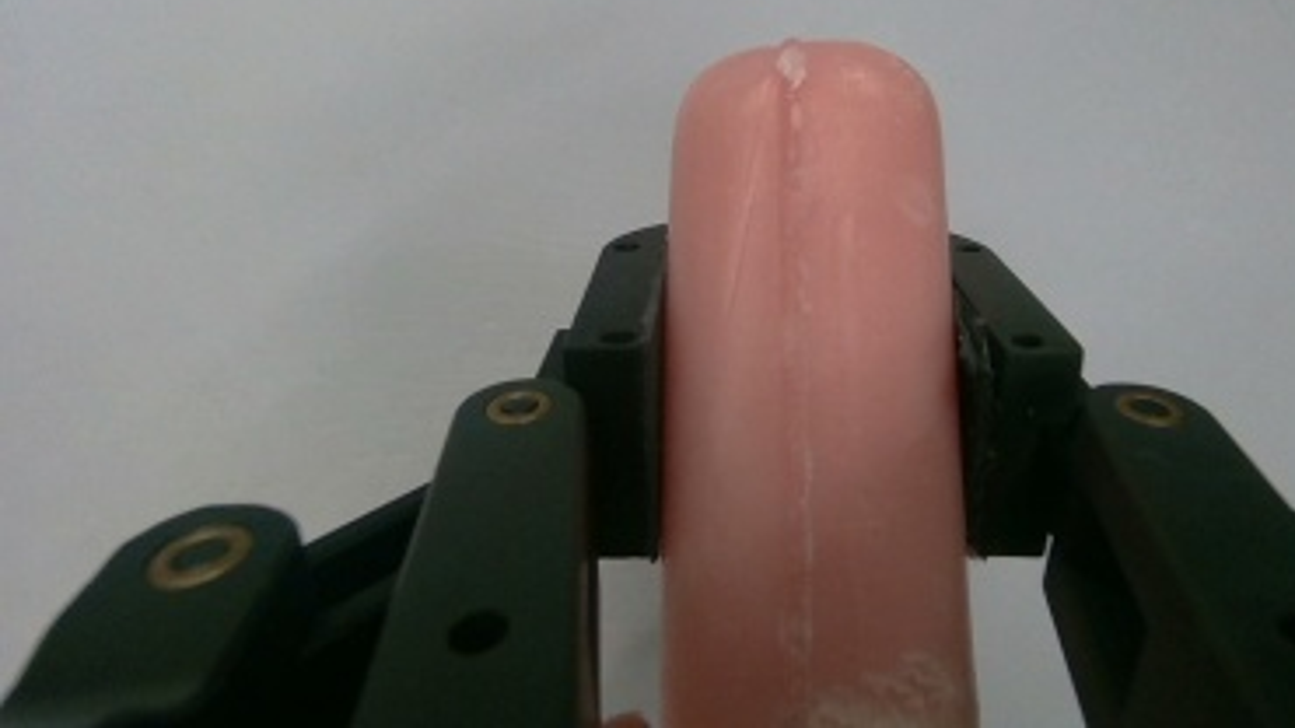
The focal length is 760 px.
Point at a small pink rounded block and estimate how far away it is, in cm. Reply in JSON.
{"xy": [817, 596], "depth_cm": 6.9}
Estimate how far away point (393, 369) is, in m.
0.154
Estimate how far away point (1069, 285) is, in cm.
17.3
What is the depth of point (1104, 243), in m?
0.178
